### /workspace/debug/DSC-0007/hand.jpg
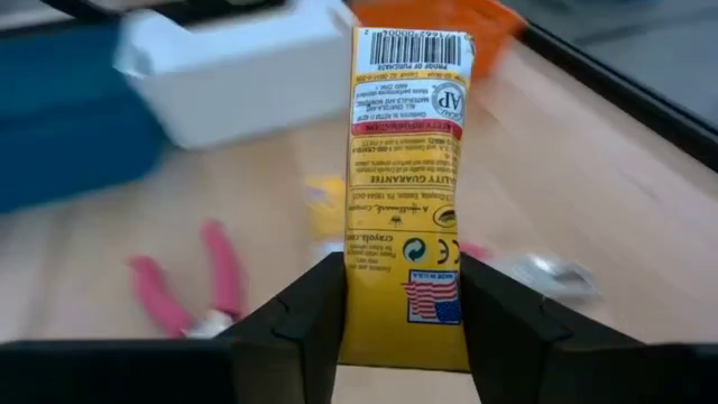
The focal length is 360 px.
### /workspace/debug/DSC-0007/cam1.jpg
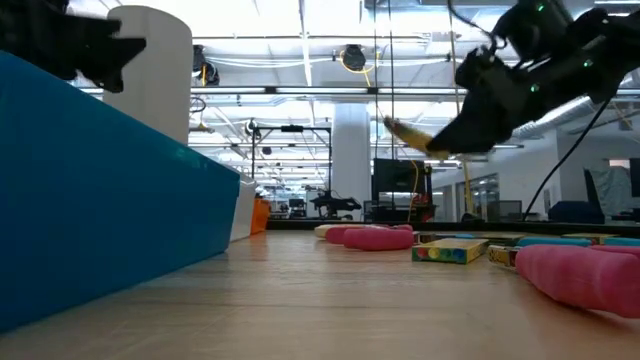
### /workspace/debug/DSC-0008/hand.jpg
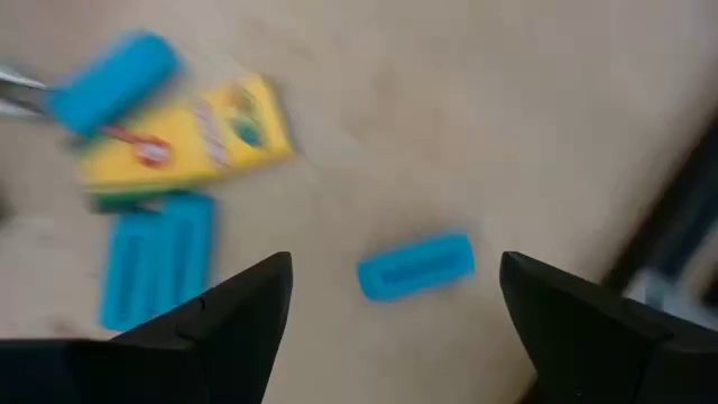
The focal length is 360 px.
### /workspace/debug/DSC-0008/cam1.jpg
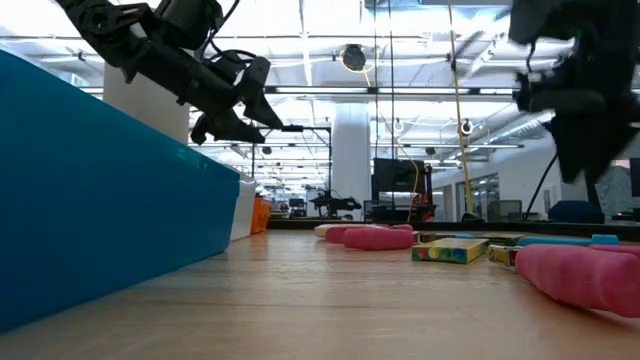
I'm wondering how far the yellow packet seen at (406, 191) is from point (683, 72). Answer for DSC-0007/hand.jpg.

260.6 cm

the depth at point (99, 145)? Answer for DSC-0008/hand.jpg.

17.6 cm

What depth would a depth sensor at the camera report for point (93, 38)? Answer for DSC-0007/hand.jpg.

37.0 cm

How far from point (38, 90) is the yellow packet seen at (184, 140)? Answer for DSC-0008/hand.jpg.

7.4 cm

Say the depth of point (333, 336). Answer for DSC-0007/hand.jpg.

8.3 cm

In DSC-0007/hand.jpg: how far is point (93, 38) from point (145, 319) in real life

31.5 cm

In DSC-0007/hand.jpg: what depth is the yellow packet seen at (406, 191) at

9.1 cm

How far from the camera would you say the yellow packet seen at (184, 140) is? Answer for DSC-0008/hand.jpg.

16.9 cm

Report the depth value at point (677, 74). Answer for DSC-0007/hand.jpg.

192.2 cm

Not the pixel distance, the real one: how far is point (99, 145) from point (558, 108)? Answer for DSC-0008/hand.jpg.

23.2 cm

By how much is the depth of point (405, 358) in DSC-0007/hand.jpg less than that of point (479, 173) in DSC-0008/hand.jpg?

10.2 cm

